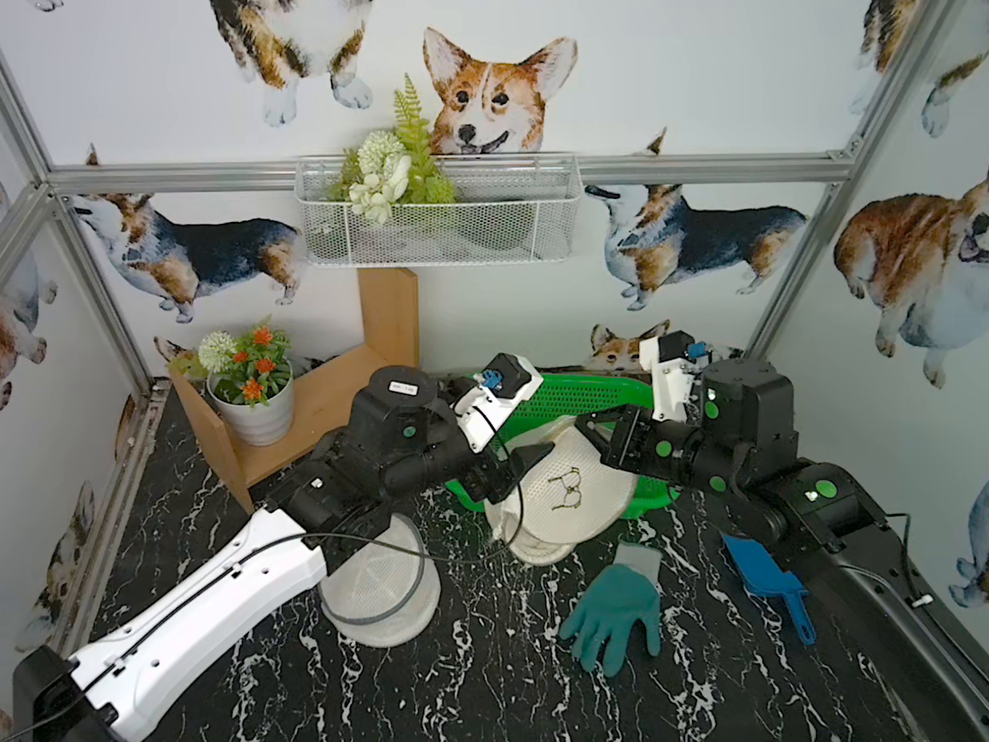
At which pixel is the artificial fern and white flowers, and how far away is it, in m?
(386, 170), 0.803 m
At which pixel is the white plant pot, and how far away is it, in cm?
(267, 423), 99.1 cm
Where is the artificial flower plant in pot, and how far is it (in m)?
(249, 376), 0.942 m
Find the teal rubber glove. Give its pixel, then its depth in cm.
(624, 593), 95.2 cm
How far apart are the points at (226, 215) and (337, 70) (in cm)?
28.9
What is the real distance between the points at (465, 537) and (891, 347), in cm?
68.1
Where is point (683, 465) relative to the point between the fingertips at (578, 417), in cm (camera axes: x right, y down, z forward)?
7.0, 4.8, -11.9
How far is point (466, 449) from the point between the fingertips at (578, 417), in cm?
18.3
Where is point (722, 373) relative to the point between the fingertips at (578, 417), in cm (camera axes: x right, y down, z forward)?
7.9, -3.3, -17.8
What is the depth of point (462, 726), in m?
0.84
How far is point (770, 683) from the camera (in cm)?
86.9
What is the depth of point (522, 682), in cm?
87.0
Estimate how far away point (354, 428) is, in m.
0.52
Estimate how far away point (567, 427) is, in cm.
73.1
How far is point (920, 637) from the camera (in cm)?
43.7
